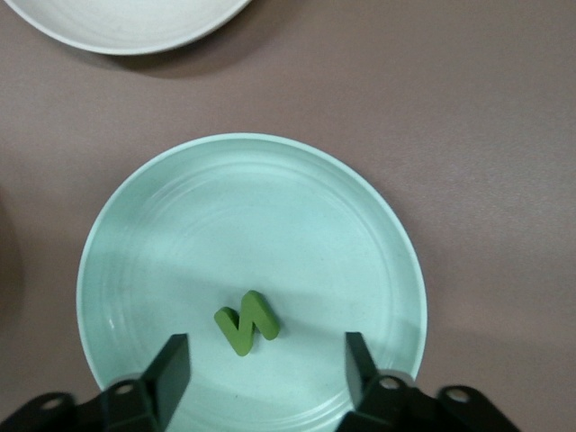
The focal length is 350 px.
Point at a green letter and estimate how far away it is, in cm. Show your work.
Position in the image: (245, 322)
Edge pixels: (226, 337), (271, 308)
Apparent size = sqrt((271 - 226)^2 + (337 - 308)^2) = 54 px
Physical size: about 3.2 cm
Distance = focal length * physical size / apparent size = 350 * 3.2 / 54 = 20.7 cm
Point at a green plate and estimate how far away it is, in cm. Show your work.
Position in the image: (136, 226)
Edge pixels: (77, 282), (423, 282)
Apparent size = 423 - 77 = 346 px
Physical size: about 19.2 cm
Distance = focal length * physical size / apparent size = 350 * 19.2 / 346 = 19.4 cm
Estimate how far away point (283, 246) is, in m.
0.21
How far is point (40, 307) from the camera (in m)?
0.23
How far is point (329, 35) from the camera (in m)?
0.20
